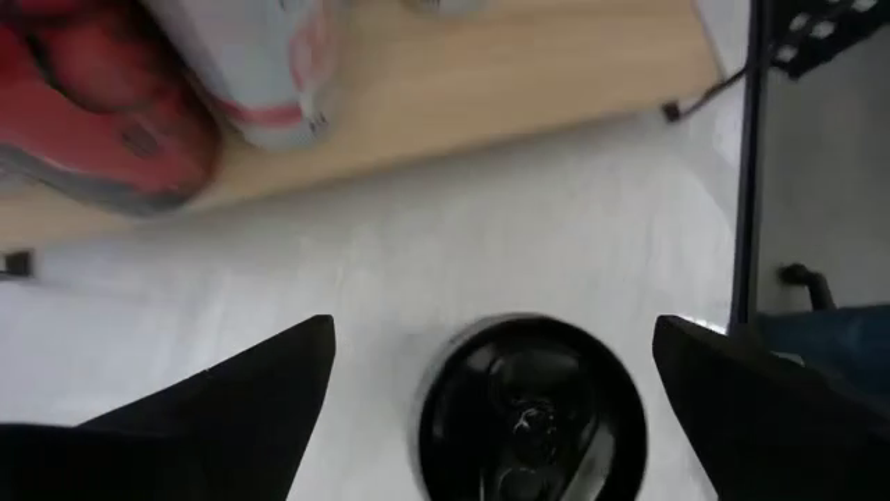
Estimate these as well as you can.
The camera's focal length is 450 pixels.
**If I flick the can at (255, 43) sideways toward whichever left-or-right border of the image is farthest, does it go right or left?**
Right.

**Would the NumPy slice img[:, img.shape[1] // 2:] include the can at (255, 43)?**
No.

